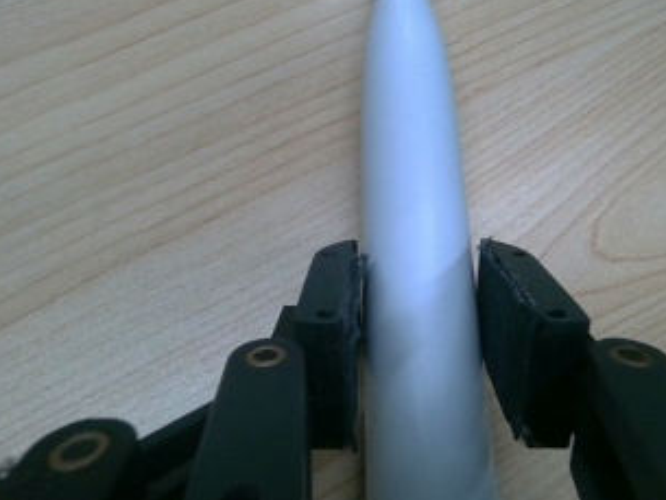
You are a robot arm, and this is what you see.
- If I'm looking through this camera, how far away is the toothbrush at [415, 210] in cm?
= 9.2
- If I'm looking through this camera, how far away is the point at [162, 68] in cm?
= 14.2
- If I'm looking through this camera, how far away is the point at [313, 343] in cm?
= 7.2
